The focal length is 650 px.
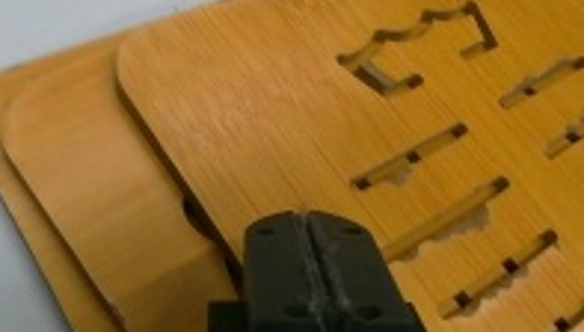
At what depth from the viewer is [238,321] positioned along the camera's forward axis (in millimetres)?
86

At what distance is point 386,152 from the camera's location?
0.460ft

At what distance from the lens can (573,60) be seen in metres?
0.172

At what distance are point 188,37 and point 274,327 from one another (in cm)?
8.7

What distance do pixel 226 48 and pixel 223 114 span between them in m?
0.019

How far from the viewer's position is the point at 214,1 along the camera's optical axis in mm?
153

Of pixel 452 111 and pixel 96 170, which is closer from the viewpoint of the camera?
pixel 96 170

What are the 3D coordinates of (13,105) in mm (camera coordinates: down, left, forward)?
(-12, 56, 127)

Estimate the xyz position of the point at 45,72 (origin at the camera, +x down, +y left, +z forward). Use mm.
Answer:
(-20, 53, 135)

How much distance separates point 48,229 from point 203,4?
0.212 feet

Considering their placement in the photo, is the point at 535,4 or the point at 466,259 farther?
the point at 535,4

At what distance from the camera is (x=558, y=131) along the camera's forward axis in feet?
0.513

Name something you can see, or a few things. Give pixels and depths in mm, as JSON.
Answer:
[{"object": "bamboo coasters", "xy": [449, 149], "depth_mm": 145}]

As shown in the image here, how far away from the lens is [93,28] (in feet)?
0.495

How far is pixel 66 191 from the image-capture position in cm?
12.0

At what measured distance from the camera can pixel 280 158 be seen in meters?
0.133

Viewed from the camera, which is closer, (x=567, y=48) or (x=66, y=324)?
(x=66, y=324)

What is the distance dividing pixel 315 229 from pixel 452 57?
8.0 cm
